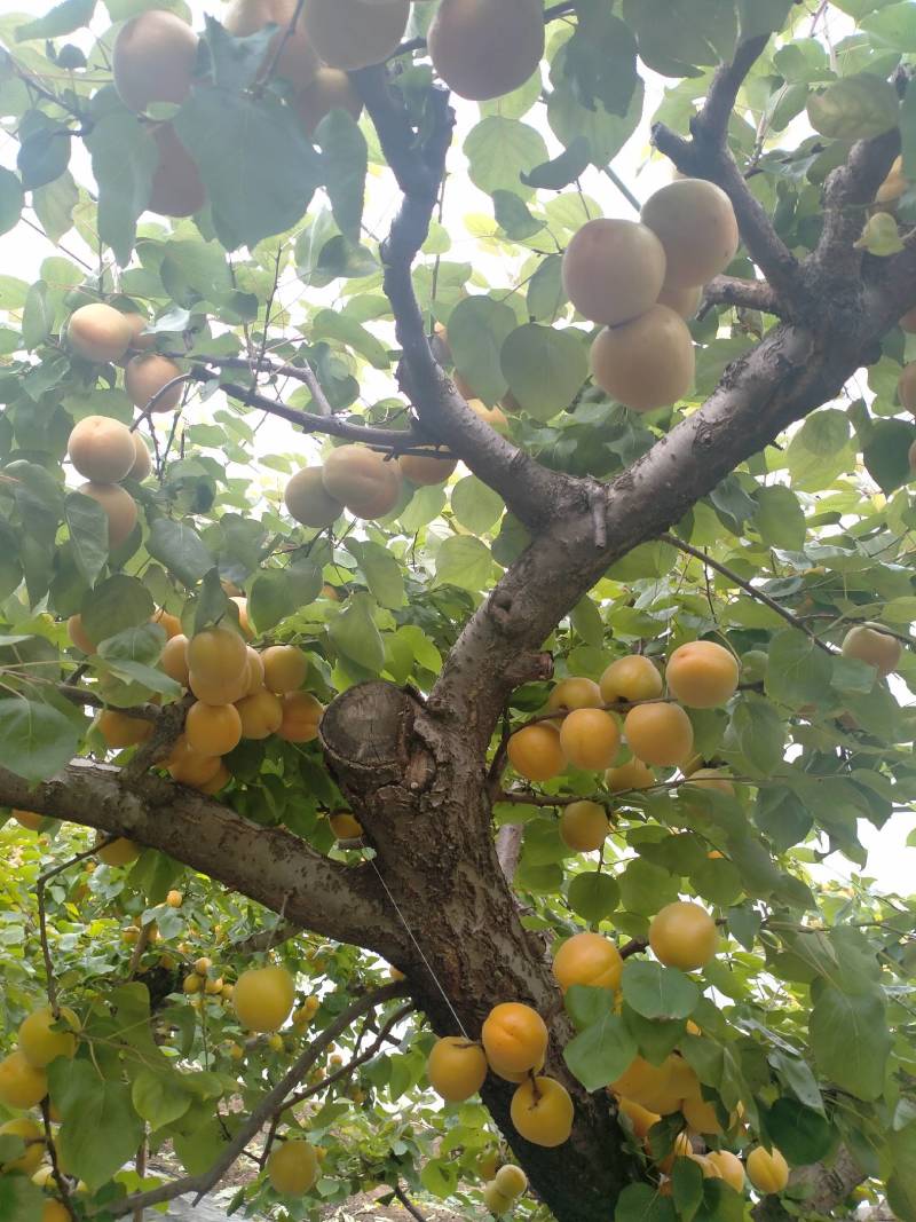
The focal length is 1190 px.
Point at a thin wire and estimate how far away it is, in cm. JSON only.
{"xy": [417, 945], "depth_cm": 74.8}
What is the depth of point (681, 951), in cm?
69.6
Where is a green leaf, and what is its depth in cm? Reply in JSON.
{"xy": [250, 163], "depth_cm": 43.9}
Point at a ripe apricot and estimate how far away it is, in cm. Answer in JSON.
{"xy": [645, 360], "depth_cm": 62.1}
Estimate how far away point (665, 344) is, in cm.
61.9
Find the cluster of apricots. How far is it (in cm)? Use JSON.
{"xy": [640, 726], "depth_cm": 72.6}
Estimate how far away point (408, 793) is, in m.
0.75
